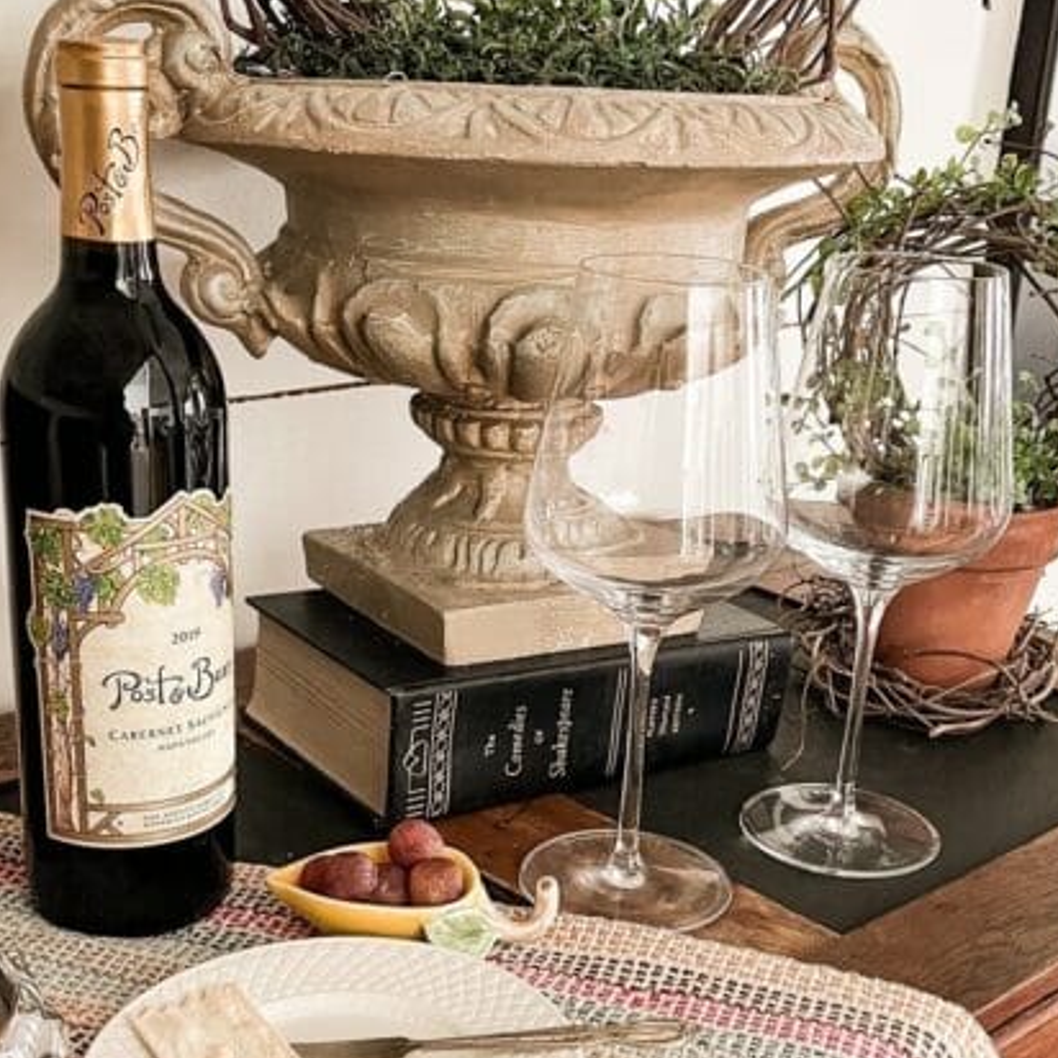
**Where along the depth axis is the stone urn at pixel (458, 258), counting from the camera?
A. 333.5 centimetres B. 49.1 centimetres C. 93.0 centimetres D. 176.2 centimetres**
C. 93.0 centimetres

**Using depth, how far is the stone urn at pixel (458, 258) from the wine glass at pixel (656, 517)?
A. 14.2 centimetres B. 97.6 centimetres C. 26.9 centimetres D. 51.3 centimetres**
A. 14.2 centimetres

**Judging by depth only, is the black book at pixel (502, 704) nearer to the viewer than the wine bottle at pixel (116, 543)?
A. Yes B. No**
B. No

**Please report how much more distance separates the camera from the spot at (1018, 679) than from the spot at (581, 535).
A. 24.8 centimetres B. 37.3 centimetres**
A. 24.8 centimetres

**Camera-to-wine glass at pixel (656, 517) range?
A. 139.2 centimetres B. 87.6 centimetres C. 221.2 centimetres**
B. 87.6 centimetres

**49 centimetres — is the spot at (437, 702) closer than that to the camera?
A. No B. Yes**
A. No

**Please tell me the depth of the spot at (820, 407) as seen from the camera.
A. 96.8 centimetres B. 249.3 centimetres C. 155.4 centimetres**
A. 96.8 centimetres

